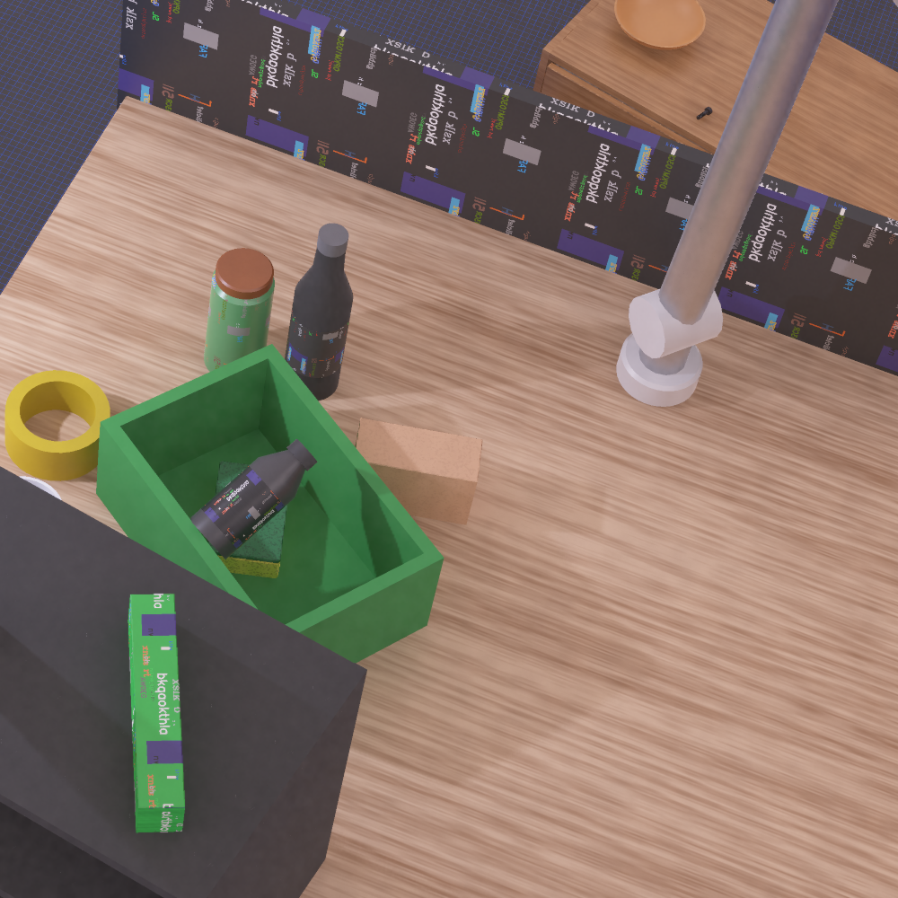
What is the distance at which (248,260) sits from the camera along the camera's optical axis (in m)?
2.623

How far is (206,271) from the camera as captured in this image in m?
2.805

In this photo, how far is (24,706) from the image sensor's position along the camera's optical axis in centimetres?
207.2

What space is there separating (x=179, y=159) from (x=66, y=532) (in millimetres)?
821

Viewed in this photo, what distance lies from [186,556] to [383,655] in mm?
224

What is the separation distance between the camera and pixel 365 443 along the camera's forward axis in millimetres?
2601

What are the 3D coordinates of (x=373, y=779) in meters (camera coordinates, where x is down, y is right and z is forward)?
(0.314, -0.072, 2.459)

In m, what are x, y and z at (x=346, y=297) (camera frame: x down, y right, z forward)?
(-0.153, -0.104, 2.612)

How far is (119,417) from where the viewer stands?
252.2 cm

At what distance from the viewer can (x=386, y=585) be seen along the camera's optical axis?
2.448m

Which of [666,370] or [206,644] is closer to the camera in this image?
[206,644]

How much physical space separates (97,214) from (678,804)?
916 millimetres

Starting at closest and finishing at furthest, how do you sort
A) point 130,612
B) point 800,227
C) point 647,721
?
1. point 130,612
2. point 647,721
3. point 800,227

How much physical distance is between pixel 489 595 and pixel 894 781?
43.9 cm

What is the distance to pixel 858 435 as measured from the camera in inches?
110.15

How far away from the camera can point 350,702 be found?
2.142m

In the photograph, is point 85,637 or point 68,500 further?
point 68,500
